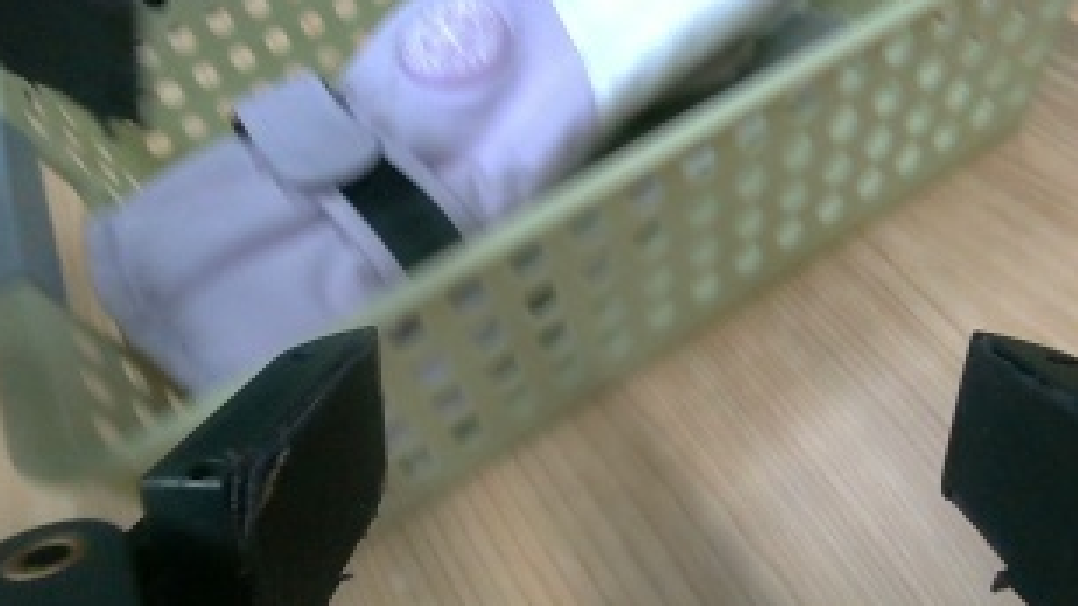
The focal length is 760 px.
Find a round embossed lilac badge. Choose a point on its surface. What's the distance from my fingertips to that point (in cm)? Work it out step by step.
Where the fingertips would meet: pixel (650, 387), depth ≈ 11.2 cm
Round embossed lilac badge: pixel (453, 36), depth ≈ 20.5 cm
Forward = object depth - fingertip depth = 20.5 - 11.2 = 9.3 cm
Right of the fingertips ≈ -4.6 cm
Down from the fingertips ≈ -8.9 cm
Total distance = √(forward² + right² + down²) = √(9.3² + (-4.6)² + (-8.9)²) = 13.7 cm
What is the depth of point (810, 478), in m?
0.20
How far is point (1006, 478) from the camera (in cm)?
8.5
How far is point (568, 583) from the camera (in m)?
0.19
